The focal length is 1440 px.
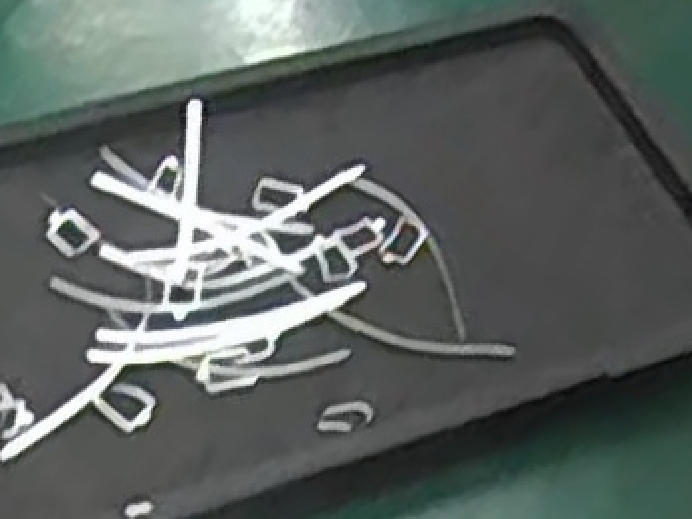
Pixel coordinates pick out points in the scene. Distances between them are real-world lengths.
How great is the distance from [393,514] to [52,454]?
9.2cm

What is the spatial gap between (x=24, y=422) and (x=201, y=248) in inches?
2.89

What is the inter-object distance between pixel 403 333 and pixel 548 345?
4.2 centimetres

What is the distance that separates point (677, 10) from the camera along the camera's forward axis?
51.5 cm

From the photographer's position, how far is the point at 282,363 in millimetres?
411

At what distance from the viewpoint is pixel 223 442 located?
39.5 cm

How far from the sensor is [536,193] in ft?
1.507

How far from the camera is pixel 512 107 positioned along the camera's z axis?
1.553 feet

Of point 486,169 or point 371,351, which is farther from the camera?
point 486,169

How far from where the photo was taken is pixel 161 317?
1.379 ft

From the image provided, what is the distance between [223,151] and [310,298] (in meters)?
0.065

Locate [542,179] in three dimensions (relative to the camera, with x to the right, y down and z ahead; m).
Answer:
(0.063, -0.026, 0.461)

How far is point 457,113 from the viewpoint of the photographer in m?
0.472

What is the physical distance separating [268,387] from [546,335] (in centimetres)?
8.1

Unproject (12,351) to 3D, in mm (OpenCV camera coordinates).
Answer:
(-92, 26, 412)

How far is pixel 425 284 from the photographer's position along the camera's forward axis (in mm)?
430

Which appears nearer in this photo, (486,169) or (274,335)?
(274,335)

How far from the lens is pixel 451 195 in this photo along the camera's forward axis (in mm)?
452

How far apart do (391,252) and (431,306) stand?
0.072ft

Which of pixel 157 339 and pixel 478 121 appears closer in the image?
pixel 157 339

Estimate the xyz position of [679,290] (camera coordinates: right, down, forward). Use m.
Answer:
(0.098, 0.009, 0.419)
